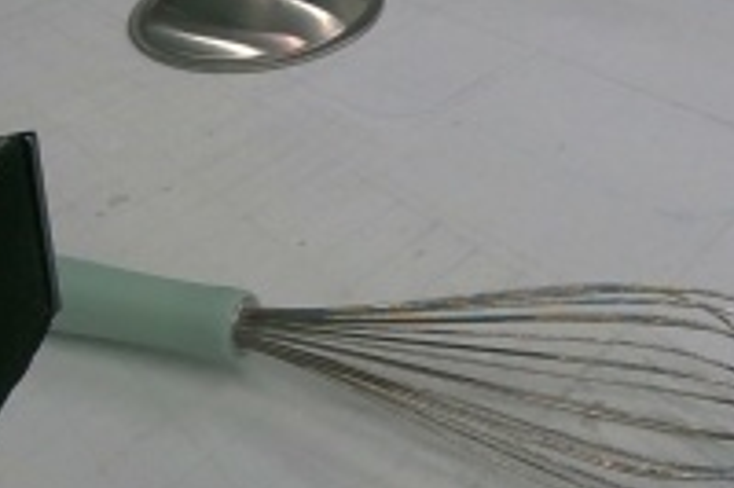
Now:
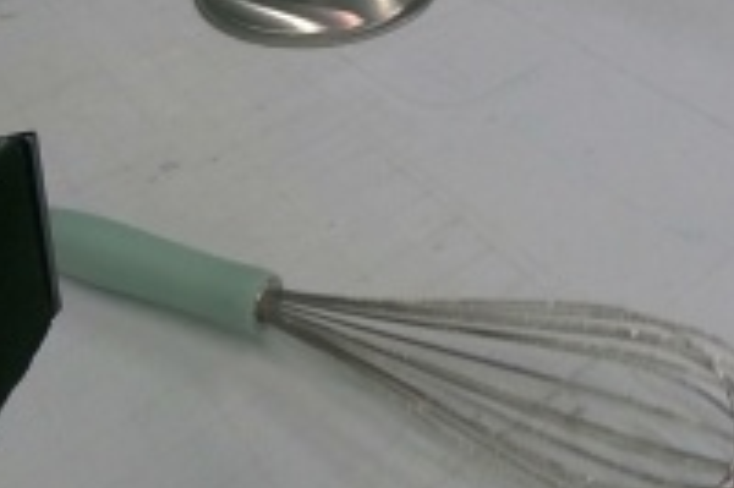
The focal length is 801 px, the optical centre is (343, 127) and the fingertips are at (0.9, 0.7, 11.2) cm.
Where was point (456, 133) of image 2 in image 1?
[422, 140]
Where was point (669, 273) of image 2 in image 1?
[669, 249]
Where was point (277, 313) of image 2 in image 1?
[256, 335]
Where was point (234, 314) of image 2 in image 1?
[208, 342]
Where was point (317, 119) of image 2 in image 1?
[272, 139]
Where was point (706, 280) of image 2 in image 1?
[703, 257]
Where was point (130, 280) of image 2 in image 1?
[89, 318]
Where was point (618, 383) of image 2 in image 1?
[637, 367]
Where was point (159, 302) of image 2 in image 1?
[122, 339]
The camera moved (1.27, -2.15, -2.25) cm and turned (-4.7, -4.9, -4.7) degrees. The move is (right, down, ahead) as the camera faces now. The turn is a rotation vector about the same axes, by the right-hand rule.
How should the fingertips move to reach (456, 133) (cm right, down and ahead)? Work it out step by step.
Match in image 1: (422, 140)
Lens distortion: small
Corrected for the turn = (422, 140) rotated by (4.7, 4.9, 4.7) degrees = (493, 83)
Parallax in y = 83 - 133 = -50 px
Pixels from centre = 83 - 127 = -44 px
Depth = (focal length × move down - pixels from centre × move ahead) / parallax = (801 × (-2.15) - (-44) × (-2.25)) / (-50) = (-1722.15 - 99) / (-50) = -1821.15 / (-50) = 36.4 cm
Right of the camera = (x - centre x) × depth / focal length = (456 - 343) × 36.4 / 801 = 5.1 cm
Down from the camera = (y - centre y) × depth / focal length = (133 - 127) × 36.4 / 801 = 0.3 cm
From the fingertips = (right, down, depth) - fingertips = (5.1, 0.3, 36.4) - (0.9, 0.7, 11.2) = (4.2, -0.4, 25.2) cm
If I closed now, would that point be between the fingertips? no
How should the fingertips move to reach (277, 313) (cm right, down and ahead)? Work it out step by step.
Match in image 1: (256, 335)
Lens distortion: small
Corrected for the turn = (256, 335) rotated by (4.7, 4.9, 4.7) degrees = (312, 260)
Parallax in y = 260 - 313 = -53 px
Pixels from centre = 260 - 127 = 133 px
Depth = (focal length × move down - pixels from centre × move ahead) / parallax = (801 × (-2.15) - 133 × (-2.25)) / (-53) = (-1722.15 - (-299.25)) / (-53) = -1422.9 / (-53) = 26.8 cm
Right of the camera = (x - centre x) × depth / focal length = (277 - 343) × 26.8 / 801 = -2.2 cm
Down from the camera = (y - centre y) × depth / focal length = (313 - 127) × 26.8 / 801 = 6.2 cm
From the fingertips = (right, down, depth) - fingertips = (-2.2, 6.2, 26.8) - (0.9, 0.7, 11.2) = (-3.1, 5.5, 15.6) cm
If I closed now, would that point be between the fingertips? no
